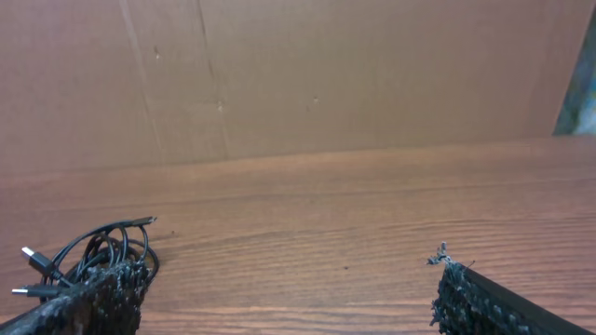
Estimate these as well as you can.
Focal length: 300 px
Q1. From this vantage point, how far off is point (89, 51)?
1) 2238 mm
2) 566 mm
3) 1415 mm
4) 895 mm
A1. 2) 566 mm

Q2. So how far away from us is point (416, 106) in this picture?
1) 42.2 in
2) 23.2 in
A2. 2) 23.2 in

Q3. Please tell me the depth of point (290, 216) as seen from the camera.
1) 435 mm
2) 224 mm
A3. 1) 435 mm

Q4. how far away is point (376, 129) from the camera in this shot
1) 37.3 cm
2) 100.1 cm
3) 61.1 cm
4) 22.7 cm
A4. 3) 61.1 cm

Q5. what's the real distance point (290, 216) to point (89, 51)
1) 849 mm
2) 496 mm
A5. 2) 496 mm

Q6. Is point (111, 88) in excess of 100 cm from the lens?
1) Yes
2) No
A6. 2) No

